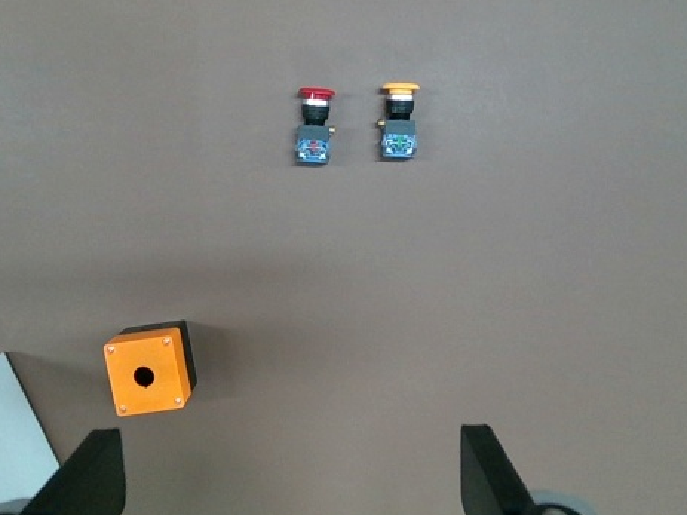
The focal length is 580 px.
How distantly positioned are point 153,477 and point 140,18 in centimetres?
51.7

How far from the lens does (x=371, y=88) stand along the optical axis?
1.988ft

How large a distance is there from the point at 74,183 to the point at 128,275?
0.116m

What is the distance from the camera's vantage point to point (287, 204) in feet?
2.054

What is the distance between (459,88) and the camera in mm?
608

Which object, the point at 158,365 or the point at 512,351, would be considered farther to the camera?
the point at 512,351

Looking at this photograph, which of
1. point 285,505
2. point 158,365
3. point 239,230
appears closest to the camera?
point 158,365

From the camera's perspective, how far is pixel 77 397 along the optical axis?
2.153ft

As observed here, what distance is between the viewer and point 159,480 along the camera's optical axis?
0.677 metres

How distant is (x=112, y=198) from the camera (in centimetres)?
62.1

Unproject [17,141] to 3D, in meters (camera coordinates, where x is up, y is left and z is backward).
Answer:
(0.126, 0.356, -0.608)

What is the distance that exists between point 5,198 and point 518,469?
660mm

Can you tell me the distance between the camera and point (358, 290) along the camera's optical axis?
25.34 inches

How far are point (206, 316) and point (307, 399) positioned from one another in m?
0.149

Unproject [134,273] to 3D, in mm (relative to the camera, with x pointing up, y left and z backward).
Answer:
(-18, 233, -635)

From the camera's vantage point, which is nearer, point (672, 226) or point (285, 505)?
point (672, 226)

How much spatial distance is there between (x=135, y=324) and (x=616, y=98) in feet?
1.912

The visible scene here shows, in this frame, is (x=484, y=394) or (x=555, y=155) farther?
(x=484, y=394)

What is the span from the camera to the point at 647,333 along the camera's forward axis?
25.97 inches

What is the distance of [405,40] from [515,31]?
0.117 m

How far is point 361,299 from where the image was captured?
0.646 metres

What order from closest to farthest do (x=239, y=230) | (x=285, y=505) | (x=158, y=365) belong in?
(x=158, y=365) < (x=239, y=230) < (x=285, y=505)

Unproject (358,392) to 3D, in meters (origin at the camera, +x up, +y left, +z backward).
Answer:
(-0.153, -0.016, -0.664)
